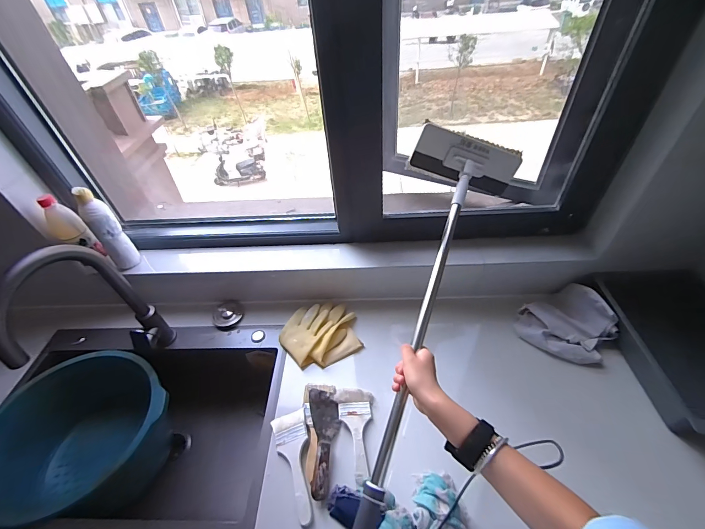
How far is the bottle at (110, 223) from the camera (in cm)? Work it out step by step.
Edges: (76, 186), (135, 266)
Actual size across the view ~ 25.0 cm
Apparent size = sqrt((135 - 76)**2 + (266 - 186)**2) = 99 px
Focal length ~ 330 px
Depth = focal length * actual size / apparent size = 330 * 25.0 / 99 = 83.3 cm
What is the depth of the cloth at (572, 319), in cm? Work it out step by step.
Edges: (513, 324), (617, 323)
Actual size across the view ~ 25.1 cm
Apparent size = sqrt((617 - 513)**2 + (324 - 323)**2) = 104 px
Depth = focal length * actual size / apparent size = 330 * 25.1 / 104 = 79.6 cm
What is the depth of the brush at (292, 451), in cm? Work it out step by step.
Edges: (286, 414), (306, 527)
Actual size across the view ~ 22.6 cm
Apparent size = sqrt((306 - 286)**2 + (527 - 414)**2) = 115 px
Depth = focal length * actual size / apparent size = 330 * 22.6 / 115 = 64.9 cm
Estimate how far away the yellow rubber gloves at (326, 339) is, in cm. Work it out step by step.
Edges: (279, 342), (362, 342)
Actual size across the view ~ 21.5 cm
Apparent size = 362 - 279 = 83 px
Depth = focal length * actual size / apparent size = 330 * 21.5 / 83 = 85.5 cm
